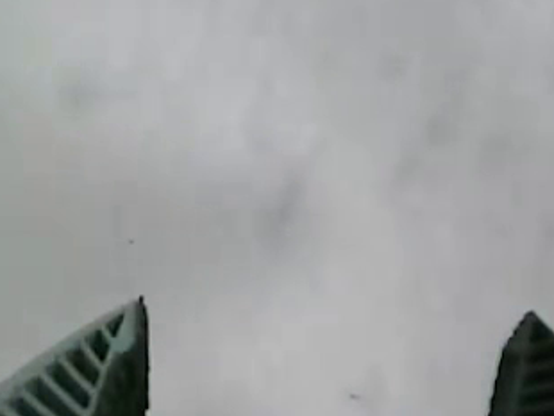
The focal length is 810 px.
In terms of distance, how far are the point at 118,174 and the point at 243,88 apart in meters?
0.030

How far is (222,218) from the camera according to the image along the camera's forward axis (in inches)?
6.25

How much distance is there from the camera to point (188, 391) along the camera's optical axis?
0.156 metres

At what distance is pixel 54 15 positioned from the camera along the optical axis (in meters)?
0.159

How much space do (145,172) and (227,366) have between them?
41 mm

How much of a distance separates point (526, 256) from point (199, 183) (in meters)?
0.064

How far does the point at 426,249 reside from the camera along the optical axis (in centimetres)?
16.1

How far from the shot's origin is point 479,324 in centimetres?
16.1

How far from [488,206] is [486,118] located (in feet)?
0.056

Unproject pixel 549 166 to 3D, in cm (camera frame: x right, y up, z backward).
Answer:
(5.2, 0.8, -16.3)

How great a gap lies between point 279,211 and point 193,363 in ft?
0.110

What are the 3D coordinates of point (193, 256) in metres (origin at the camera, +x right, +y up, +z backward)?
(-0.016, -0.009, -0.158)

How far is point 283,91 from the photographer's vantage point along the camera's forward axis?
161mm

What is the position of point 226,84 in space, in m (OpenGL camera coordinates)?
(-0.010, 0.024, -0.160)

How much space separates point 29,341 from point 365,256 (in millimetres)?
67

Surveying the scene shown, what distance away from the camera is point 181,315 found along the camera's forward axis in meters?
0.157

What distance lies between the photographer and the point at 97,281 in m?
0.156

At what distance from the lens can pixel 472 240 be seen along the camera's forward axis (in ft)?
0.531
